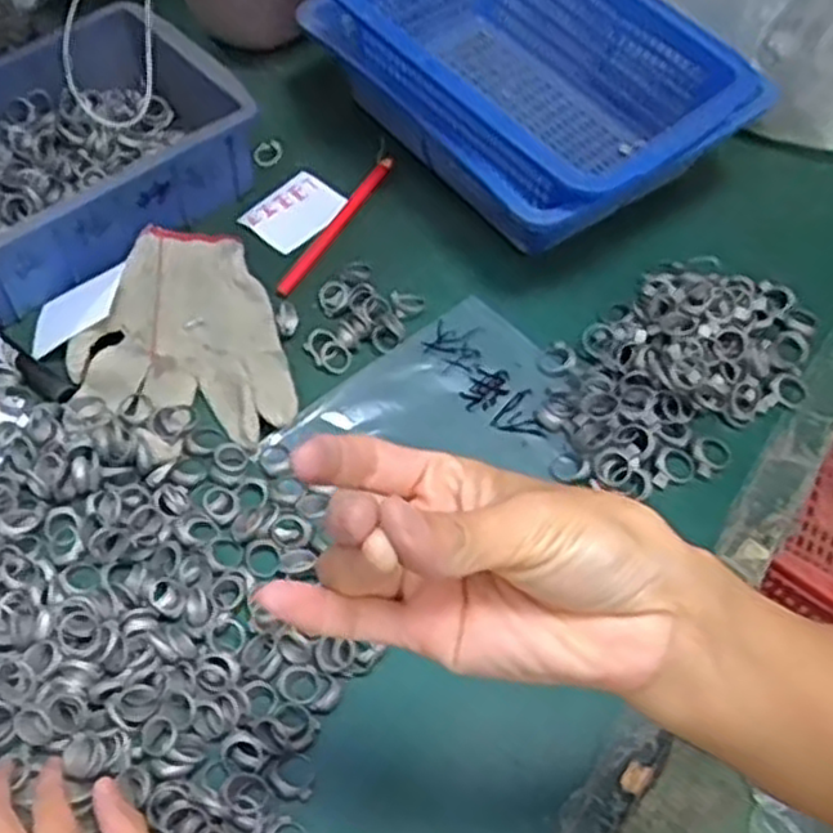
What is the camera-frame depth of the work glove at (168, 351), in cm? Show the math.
Edges: (65, 356), (287, 356)
True size across the line of sight: about 14.8 cm
Size in pixels = 287 - 65 = 222 px
Focal length: about 890 px
Depth = focal length * true size / size in pixels = 890 * 14.8 / 222 = 59.3 cm
